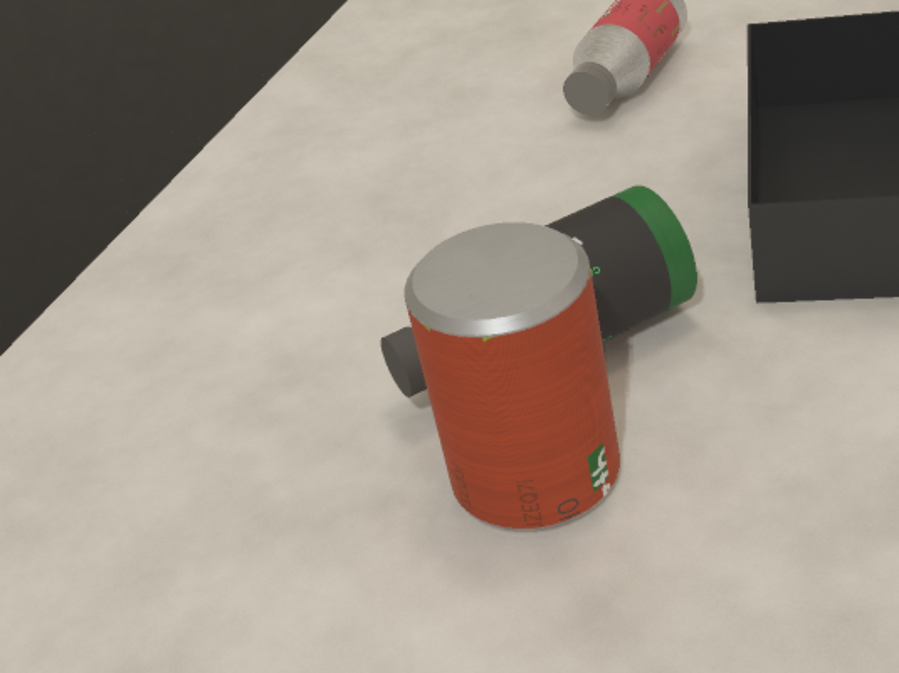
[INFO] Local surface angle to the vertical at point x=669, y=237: 39 deg
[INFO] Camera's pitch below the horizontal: 36 deg
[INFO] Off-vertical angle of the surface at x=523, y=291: 90 deg
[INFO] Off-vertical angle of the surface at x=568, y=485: 0 deg
